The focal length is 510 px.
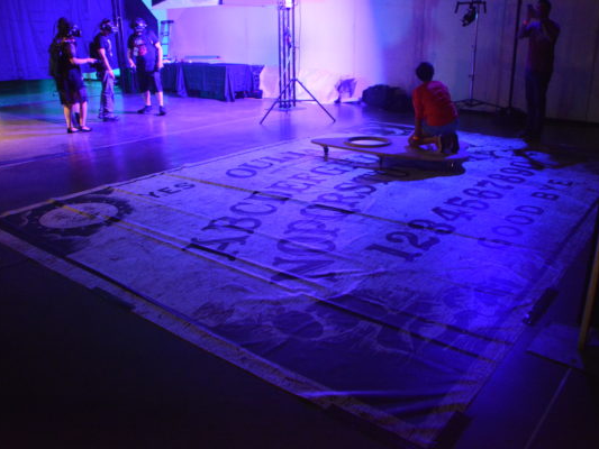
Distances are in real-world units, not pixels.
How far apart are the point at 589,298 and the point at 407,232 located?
154 centimetres

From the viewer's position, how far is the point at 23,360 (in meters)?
2.27

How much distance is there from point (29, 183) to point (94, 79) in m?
11.1

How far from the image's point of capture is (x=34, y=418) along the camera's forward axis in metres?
1.93

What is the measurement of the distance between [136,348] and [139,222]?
166cm

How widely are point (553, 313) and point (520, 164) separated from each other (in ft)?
10.4

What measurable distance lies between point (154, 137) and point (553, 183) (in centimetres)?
500

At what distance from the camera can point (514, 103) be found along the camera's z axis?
331 inches

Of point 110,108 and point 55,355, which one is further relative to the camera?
point 110,108

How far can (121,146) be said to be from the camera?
6481mm

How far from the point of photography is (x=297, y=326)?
8.10ft

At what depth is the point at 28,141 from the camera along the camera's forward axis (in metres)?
6.81

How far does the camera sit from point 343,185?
15.3 feet

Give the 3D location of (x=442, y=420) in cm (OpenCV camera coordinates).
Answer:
(52, 72, 184)

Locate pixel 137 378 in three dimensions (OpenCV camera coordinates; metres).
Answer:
(-0.67, 0.64, 2.12)

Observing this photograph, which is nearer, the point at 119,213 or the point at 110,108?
the point at 119,213

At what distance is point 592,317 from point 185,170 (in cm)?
409

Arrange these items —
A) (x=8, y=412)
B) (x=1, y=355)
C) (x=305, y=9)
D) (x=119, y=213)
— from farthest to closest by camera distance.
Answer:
(x=305, y=9) > (x=119, y=213) > (x=1, y=355) > (x=8, y=412)

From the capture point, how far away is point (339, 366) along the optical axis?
216 cm

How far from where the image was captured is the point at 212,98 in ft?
35.3

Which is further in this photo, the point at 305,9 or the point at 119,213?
the point at 305,9

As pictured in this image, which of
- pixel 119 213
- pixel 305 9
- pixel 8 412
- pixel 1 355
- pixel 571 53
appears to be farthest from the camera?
pixel 305 9

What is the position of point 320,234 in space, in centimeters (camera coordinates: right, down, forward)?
(15, 7, 354)
